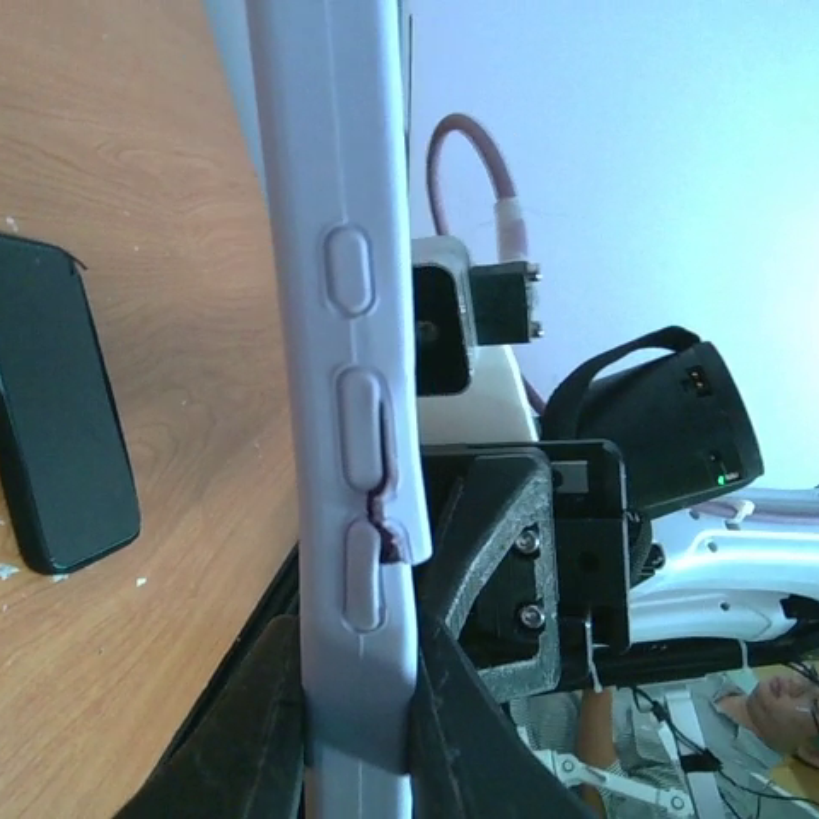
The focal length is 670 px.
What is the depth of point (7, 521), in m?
0.272
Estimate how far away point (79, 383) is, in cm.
31.8
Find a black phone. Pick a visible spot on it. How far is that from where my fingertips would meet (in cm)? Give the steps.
Where the fingertips would meet: pixel (353, 655), depth: about 9.5 cm
Black phone: pixel (17, 289), depth: about 29.3 cm
Forward = object depth - fingertip depth = 29.3 - 9.5 = 19.8 cm
Right of the fingertips: about -14.5 cm
Down from the fingertips: about -8.9 cm
Distance = sqrt(forward^2 + right^2 + down^2) = sqrt(19.8^2 + (-14.5)^2 + (-8.9)^2) = 26.1 cm
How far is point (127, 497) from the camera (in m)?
0.333
